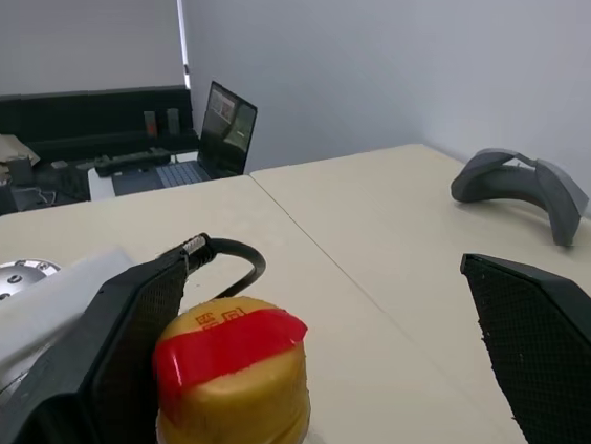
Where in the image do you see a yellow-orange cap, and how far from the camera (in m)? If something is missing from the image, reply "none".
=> x=231, y=398, 0.068 metres
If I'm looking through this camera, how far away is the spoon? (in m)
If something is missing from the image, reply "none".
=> none
